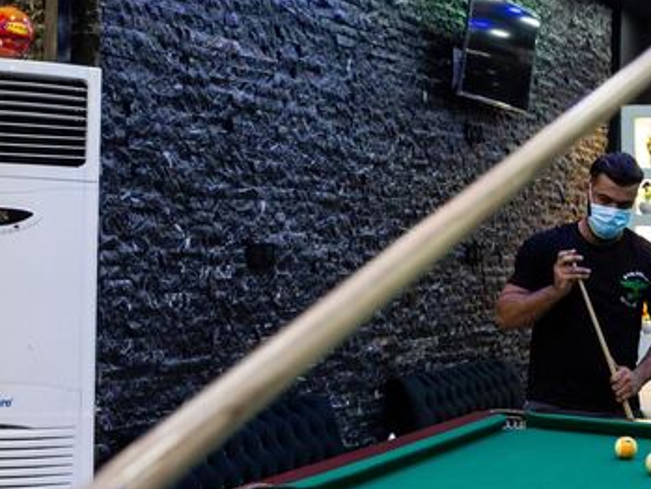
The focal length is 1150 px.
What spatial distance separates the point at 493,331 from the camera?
6778 mm

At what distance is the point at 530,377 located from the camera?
3951 millimetres

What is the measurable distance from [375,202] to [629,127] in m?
3.91

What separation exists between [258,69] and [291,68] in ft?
0.83

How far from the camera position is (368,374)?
5574 mm

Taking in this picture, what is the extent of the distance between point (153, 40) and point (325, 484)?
228 cm

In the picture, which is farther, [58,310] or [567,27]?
[567,27]

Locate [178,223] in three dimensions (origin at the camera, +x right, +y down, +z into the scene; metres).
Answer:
(-0.54, -0.07, 4.29)

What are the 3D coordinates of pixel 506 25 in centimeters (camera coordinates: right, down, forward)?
(99, -120, 635)

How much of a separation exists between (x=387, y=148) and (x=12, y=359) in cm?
266

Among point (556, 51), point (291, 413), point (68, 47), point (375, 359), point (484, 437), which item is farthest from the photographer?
point (556, 51)

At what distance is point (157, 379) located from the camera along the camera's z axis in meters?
4.21

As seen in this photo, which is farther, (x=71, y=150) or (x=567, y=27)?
(x=567, y=27)

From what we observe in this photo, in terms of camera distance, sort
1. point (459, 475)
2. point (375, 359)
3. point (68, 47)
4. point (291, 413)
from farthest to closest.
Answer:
point (375, 359) → point (291, 413) → point (68, 47) → point (459, 475)

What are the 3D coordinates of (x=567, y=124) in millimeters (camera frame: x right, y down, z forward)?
(191, -95, 903)

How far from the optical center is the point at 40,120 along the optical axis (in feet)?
11.3

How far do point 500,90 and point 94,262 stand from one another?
3.45 metres

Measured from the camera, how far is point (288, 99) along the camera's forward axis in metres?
4.90

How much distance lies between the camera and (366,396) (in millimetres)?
5566

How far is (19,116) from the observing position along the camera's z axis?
3.43 m

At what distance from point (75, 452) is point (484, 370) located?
3.32 meters

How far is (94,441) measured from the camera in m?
3.63

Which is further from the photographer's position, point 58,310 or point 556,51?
point 556,51
